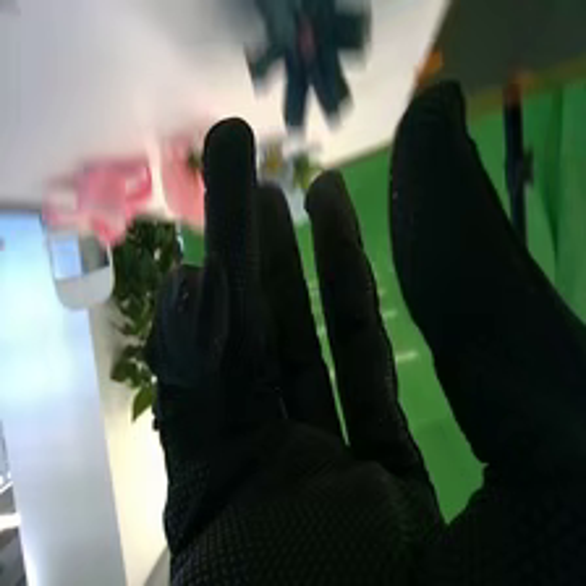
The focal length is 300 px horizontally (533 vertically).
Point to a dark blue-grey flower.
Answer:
(310, 45)

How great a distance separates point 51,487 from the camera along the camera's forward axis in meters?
2.622

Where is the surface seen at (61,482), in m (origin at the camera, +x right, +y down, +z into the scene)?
(-2.092, 0.964, 2.614)

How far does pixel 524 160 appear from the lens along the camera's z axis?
17.31 inches

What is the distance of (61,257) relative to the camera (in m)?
2.393

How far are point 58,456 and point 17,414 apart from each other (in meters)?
0.416

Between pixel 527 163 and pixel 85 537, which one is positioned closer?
pixel 527 163

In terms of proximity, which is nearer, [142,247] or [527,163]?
[527,163]

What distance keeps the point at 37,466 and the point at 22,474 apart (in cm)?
15.3

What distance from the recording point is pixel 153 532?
310.8 centimetres

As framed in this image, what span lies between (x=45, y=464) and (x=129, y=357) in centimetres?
84.1

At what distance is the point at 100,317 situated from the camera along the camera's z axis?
8.550ft

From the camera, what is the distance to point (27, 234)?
2.469 metres

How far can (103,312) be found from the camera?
2.629 m

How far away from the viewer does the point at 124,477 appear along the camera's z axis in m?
2.756

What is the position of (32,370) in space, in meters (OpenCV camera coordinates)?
(-2.295, 0.389, 2.555)

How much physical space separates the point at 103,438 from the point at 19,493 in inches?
33.28
